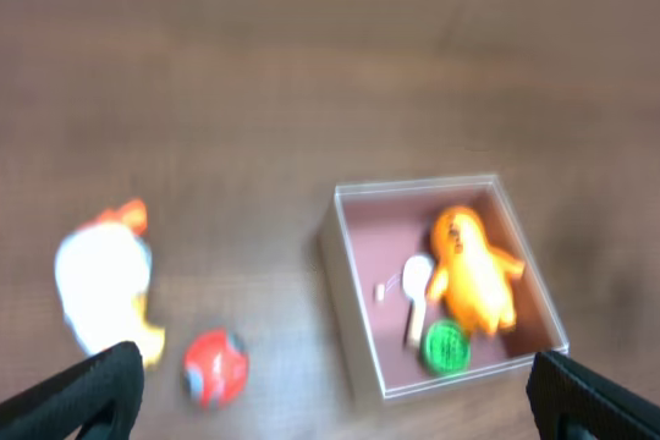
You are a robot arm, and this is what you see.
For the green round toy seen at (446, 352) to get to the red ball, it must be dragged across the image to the left.
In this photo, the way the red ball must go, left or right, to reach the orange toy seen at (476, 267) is right.
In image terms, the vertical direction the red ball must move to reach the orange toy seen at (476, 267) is up.
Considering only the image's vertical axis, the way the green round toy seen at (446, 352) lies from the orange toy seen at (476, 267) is down.
